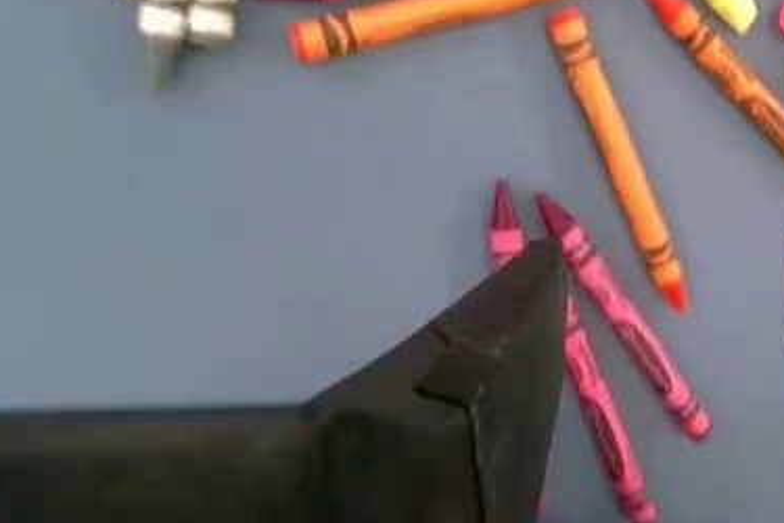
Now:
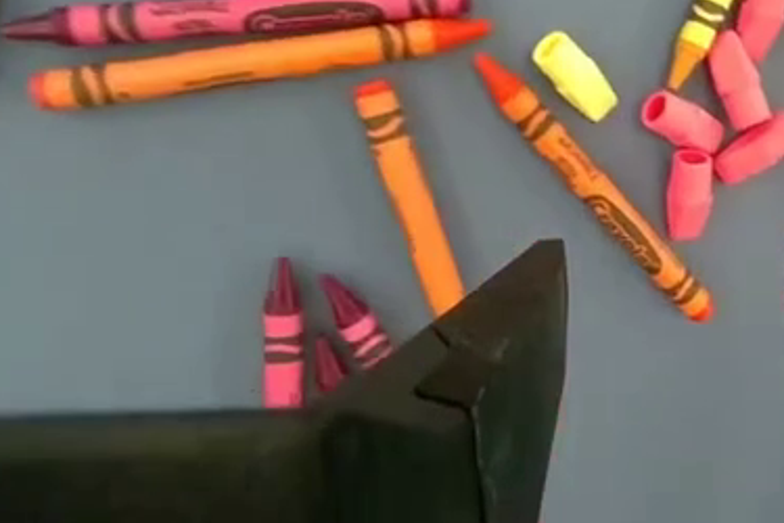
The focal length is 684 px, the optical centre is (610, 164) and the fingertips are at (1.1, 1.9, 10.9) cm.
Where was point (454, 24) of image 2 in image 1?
out of view
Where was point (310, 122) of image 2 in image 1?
[515, 53]
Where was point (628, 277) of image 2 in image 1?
[778, 168]
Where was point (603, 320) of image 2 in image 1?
[762, 211]
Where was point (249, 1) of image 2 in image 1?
out of view
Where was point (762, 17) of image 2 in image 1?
out of view
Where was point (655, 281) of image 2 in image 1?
out of view
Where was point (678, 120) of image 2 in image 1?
out of view
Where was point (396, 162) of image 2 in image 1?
[588, 83]
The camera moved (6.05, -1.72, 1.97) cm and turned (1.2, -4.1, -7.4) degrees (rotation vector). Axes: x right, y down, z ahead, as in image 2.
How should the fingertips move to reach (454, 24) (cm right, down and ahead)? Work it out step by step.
Match in image 1: out of view, so can't triangulate
Depth by eye ≈ 15.7 cm
Right of the camera = (x − centre x) × depth ÷ focal length = (454 − 610) × 15.7 ÷ 684 = -3.6 cm
Down from the camera = (y − centre y) × depth ÷ focal length = (24 − 164) × 15.7 ÷ 684 = -3.2 cm
From the fingertips = (right, down, depth) − fingertips = (-3.6, -3.2, 15.7) − (1.1, 1.9, 10.9) = (-4.7, -5.1, 4.8) cm
If I closed now, would that point be between the fingertips? no
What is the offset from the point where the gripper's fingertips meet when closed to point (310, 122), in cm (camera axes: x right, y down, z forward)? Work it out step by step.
Match in image 1: (515, 53)
Lens distortion: small
Corrected for the turn = (515, 53) rotated by (-1.2, 4.1, 7.4) degrees = (579, 60)
Shift in x = 579 − 310 = 269 px
Pixels from centre = 579 − 610 = -31 px
Depth = (focal length × move right − pixels from centre × move ahead) ÷ shift = (684 × 6.05 − (-31) × 1.97) ÷ 269 = (4138.2 − (-61.07)) ÷ 269 = 4199.27 ÷ 269 = 15.6 cm
Right of the camera = (x − centre x) × depth ÷ focal length = (310 − 610) × 15.6 ÷ 684 = -6.8 cm
Down from the camera = (y − centre y) × depth ÷ focal length = (122 − 164) × 15.6 ÷ 684 = -1.0 cm
From the fingertips = (right, down, depth) − fingertips = (-6.8, -1.0, 15.6) − (1.1, 1.9, 10.9) = (-7.9, -2.9, 4.7) cm
If I closed now, would that point be between the fingertips? no
